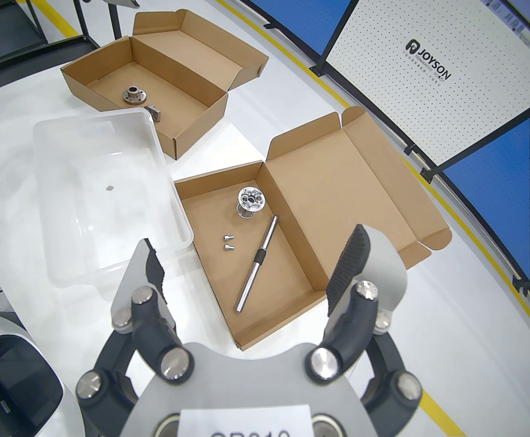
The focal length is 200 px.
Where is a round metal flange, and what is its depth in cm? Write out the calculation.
Position in the image: (132, 94)
Edges: (125, 90), (143, 102)
Span in the image = √((143 − 125)² + (102 − 90)²) = 22 px
True span ≈ 5.0 cm
Depth = focal length × true span ÷ span in the image = 200 × 5.0 ÷ 22 = 45.5 cm
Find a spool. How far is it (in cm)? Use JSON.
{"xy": [247, 202], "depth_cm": 41.2}
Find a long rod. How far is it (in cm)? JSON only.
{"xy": [256, 265], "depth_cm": 40.6}
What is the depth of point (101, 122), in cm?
36.1
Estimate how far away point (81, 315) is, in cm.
30.9
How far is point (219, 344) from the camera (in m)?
0.35
